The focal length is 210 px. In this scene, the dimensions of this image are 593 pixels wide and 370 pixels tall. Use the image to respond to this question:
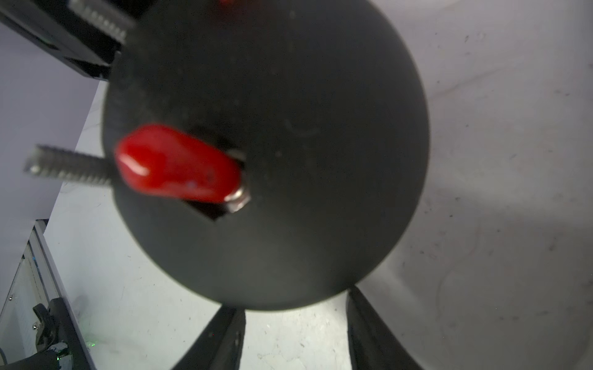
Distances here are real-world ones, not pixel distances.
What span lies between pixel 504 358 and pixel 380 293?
5.4cm

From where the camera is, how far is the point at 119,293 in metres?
0.24

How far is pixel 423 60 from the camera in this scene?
0.13 metres

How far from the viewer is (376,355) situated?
6.2cm

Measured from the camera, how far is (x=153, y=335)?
0.20 m

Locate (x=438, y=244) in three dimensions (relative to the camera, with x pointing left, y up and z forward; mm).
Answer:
(-78, -32, 112)

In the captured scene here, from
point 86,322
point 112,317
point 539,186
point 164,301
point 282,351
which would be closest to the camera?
point 539,186

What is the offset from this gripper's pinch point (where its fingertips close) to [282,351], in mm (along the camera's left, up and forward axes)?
(7, -58, 46)

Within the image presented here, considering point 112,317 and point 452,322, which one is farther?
point 112,317

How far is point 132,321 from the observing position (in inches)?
8.71

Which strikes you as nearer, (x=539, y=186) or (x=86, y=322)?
(x=539, y=186)

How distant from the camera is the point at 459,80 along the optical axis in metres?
0.12

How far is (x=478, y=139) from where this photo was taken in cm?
11.1

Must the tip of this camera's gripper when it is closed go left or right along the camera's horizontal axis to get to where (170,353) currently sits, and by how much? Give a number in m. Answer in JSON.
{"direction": "left", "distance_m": 0.112}

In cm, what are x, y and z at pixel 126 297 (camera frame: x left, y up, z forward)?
(18.8, -12.3, 23.4)

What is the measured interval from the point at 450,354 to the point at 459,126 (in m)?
0.11

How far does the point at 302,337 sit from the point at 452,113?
0.16 metres

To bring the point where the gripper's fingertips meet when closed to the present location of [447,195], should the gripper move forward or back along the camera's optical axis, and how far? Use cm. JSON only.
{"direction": "forward", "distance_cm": 1.8}

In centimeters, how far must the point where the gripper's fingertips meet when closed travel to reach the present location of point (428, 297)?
7.3

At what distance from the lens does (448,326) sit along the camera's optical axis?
0.343ft

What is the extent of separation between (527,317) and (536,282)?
1.5 cm

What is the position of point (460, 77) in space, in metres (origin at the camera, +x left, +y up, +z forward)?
(-0.097, 0.056, 0.120)

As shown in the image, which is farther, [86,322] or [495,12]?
[86,322]

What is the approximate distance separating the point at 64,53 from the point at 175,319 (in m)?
0.20

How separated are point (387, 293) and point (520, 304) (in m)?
0.06

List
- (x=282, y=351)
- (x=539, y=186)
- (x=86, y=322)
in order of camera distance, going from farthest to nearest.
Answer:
(x=86, y=322) > (x=282, y=351) > (x=539, y=186)

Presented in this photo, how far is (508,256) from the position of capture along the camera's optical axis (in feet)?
0.32
